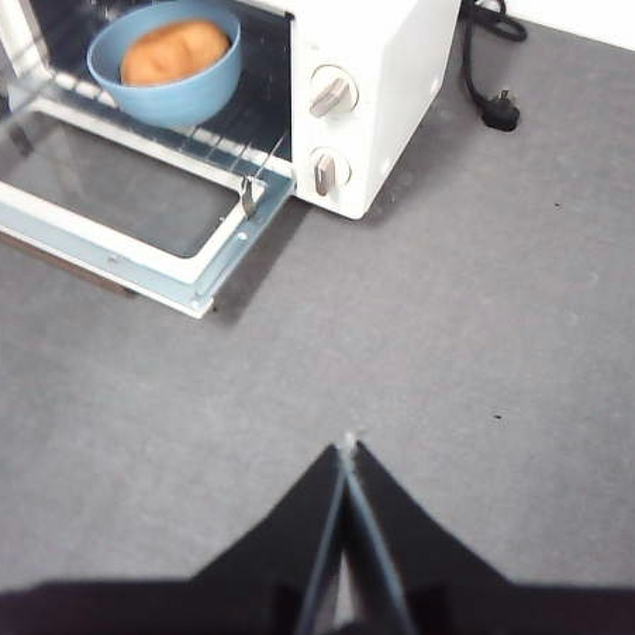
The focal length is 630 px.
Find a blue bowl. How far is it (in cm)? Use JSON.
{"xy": [185, 102], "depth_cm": 48.1}
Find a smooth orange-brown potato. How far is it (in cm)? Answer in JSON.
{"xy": [178, 49], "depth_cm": 49.0}
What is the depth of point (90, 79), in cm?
59.1
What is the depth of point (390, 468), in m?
0.47
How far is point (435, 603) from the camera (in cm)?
6.2
